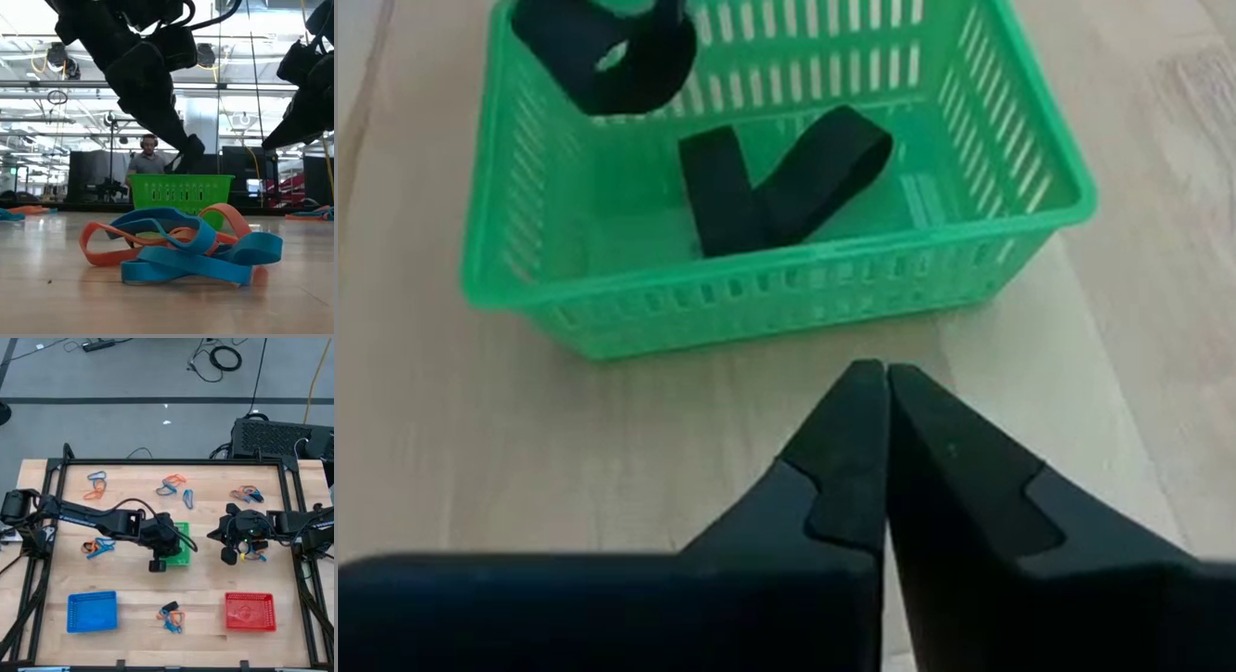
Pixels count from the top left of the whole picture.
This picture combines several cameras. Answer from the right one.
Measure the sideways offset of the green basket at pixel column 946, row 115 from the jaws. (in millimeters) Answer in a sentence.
Measured left/right from the fingertips, the green basket at pixel column 946, row 115 sits 32 millimeters to the right.
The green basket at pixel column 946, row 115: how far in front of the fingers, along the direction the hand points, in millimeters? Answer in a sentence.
Along the tool axis, the green basket at pixel column 946, row 115 sits beyond the tool tip by 166 millimeters.
